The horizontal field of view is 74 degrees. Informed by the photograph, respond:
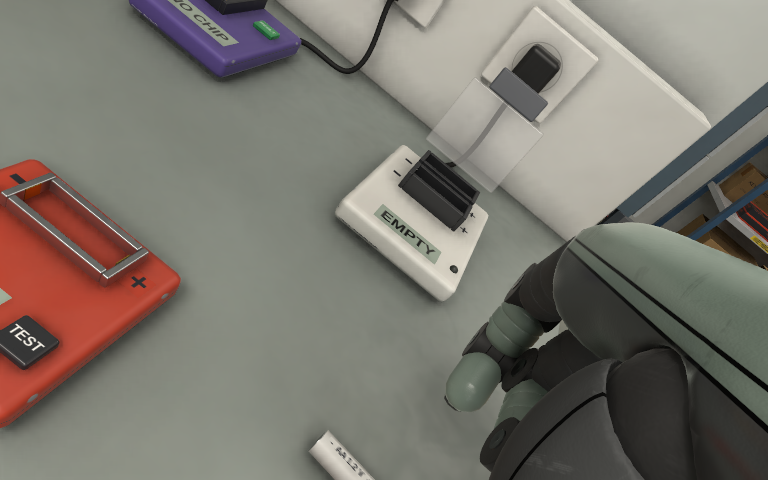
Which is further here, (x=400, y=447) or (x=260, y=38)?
(x=260, y=38)

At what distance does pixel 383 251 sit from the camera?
0.38 meters

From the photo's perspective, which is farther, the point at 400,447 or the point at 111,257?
the point at 400,447

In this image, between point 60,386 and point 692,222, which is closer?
point 60,386

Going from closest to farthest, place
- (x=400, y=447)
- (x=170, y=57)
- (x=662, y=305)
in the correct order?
(x=662, y=305)
(x=400, y=447)
(x=170, y=57)

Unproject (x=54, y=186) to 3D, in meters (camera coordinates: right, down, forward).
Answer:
(-0.160, -0.026, 0.245)

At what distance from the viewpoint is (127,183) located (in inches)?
12.06

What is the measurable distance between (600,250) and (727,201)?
3.35 meters

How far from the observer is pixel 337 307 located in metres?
0.34

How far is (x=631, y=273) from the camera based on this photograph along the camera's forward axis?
106 millimetres

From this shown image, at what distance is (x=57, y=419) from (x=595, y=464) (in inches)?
8.46

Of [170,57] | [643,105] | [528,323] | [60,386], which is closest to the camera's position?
[528,323]

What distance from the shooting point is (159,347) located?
9.91 inches

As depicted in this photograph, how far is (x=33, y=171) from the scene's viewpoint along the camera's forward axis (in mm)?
251

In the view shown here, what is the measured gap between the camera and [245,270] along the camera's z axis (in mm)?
313

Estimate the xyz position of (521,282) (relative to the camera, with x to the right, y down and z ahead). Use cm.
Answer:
(5.3, 1.6, 19.5)

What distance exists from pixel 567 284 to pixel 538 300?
4.9cm

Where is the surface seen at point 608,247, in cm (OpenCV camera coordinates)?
(5.4, 0.2, 12.2)

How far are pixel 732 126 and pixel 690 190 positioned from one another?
194.8 cm

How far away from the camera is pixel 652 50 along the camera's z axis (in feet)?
1.75

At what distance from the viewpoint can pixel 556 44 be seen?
502 mm

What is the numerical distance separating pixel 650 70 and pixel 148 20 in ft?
1.58

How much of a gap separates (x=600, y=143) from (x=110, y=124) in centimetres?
46.0
